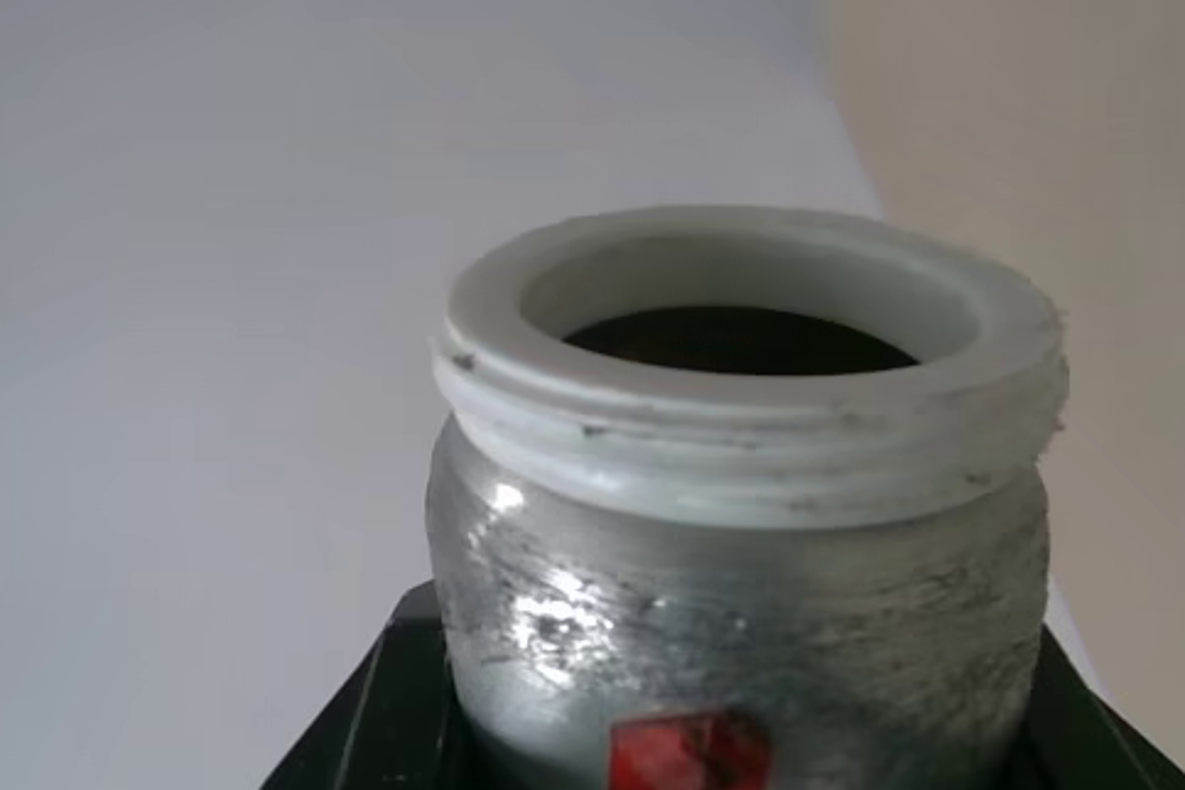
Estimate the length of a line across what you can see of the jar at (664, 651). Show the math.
Real size ≈ 4.0 cm
Edge pixels: (446, 640), (1034, 672)
Apparent size = sqrt((1034 - 446)^2 + (672 - 640)^2) = 589 px
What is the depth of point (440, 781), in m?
0.065
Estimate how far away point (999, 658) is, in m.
0.063
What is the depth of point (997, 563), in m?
0.060
